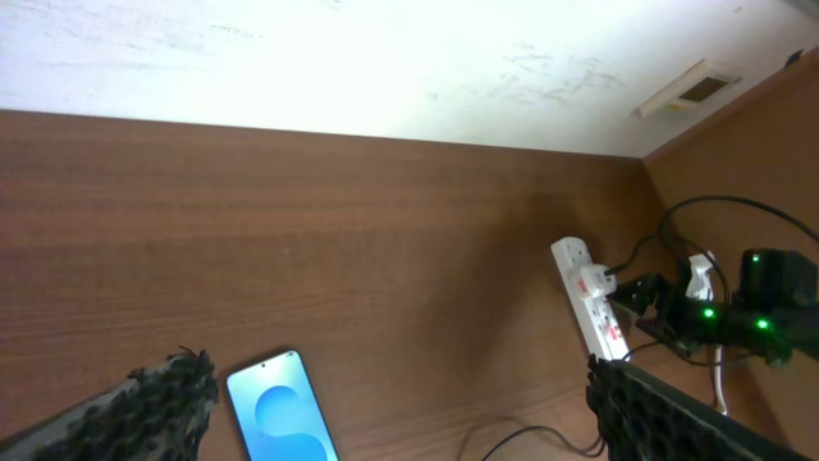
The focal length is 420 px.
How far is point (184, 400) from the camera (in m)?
0.089
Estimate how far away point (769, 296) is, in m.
0.500
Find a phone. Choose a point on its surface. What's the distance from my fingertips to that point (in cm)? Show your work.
Where the fingertips would meet: pixel (405, 378), depth ≈ 9.5 cm
Phone: pixel (283, 427), depth ≈ 39.5 cm
Ahead = object depth - fingertip depth = 39.5 - 9.5 = 30.0 cm
Right of the fingertips ≈ -12.0 cm
Down from the fingertips ≈ 15.3 cm
Distance = sqrt(ahead^2 + right^2 + down^2) = sqrt(30.0^2 + (-12.0)^2 + 15.3^2) = 35.8 cm
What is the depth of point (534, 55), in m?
0.539
